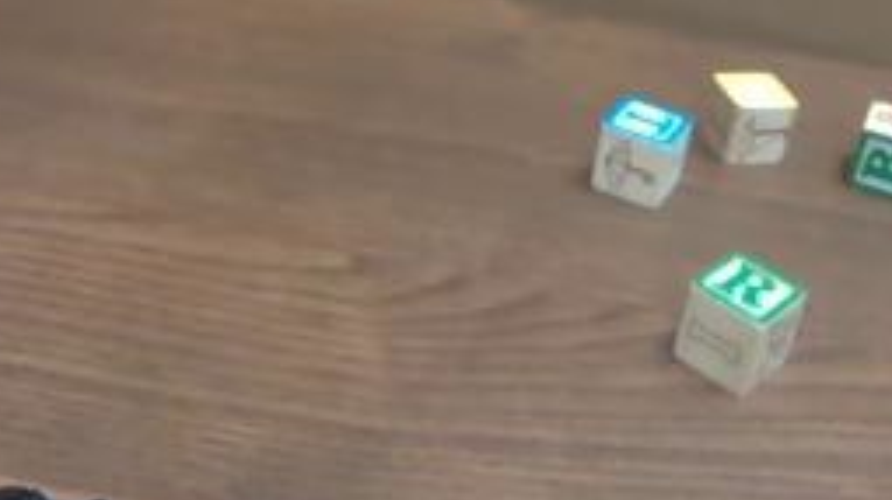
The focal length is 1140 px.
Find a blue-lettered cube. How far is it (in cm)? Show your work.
Position in the image: (641, 131)
Edges: (630, 201), (652, 103)
Apparent size = √((652 - 630)² + (201 - 103)²) = 100 px
Actual size ≈ 4.1 cm
Distance = focal length · actual size / apparent size = 1140 · 4.1 / 100 = 46.7 cm
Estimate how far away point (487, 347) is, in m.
0.371
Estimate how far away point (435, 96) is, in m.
0.509
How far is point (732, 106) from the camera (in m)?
0.487
